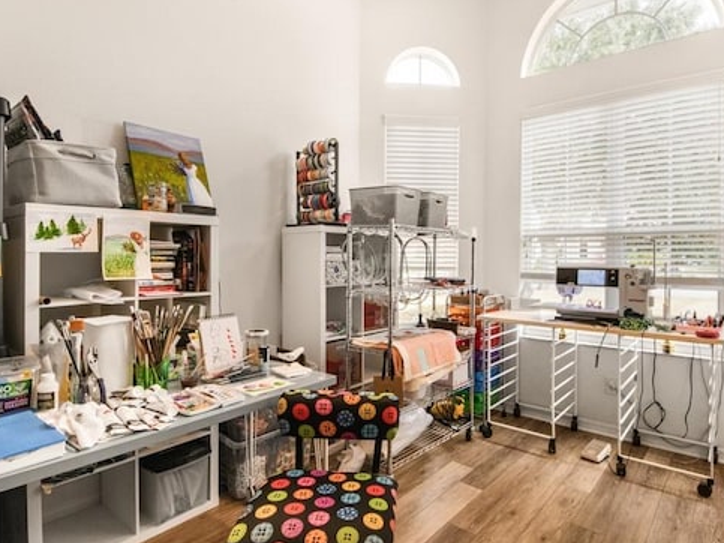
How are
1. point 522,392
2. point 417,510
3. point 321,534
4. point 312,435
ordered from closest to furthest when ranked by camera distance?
1. point 321,534
2. point 312,435
3. point 417,510
4. point 522,392

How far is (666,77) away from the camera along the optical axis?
2.83 metres

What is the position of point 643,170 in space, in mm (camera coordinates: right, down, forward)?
(1851, -663, 2942)

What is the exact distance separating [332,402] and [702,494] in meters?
2.13

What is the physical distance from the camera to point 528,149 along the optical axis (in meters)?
3.48

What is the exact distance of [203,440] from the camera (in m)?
2.25

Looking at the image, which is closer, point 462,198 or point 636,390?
point 636,390

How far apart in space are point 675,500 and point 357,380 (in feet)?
5.99

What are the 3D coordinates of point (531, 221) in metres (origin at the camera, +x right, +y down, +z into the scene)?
(1.30, -0.38, 3.47)

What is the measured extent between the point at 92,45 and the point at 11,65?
1.13ft

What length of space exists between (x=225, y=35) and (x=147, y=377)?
195 cm

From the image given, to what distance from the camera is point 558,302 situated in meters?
3.38

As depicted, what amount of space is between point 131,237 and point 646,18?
3.40 metres

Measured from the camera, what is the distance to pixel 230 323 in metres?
2.25

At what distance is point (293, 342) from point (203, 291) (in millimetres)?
740

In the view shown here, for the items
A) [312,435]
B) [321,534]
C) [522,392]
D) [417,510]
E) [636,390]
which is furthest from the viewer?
[522,392]

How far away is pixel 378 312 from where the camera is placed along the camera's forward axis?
3209 mm

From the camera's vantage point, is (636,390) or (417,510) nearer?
(417,510)

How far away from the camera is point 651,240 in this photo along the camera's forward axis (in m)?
2.92

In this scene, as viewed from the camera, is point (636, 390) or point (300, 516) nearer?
point (300, 516)

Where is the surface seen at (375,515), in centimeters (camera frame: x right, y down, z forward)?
(4, 69, 128)

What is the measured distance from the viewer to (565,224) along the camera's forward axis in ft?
10.8

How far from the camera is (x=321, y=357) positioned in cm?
276
